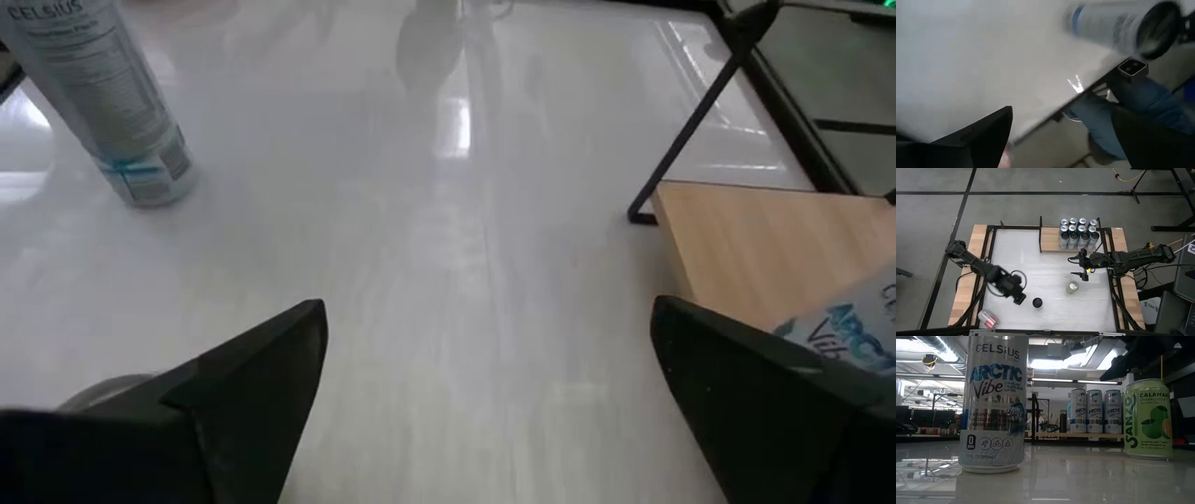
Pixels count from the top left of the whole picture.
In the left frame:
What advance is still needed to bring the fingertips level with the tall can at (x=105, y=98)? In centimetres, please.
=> 17.2 cm
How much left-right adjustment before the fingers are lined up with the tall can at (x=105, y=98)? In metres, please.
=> left 0.205 m
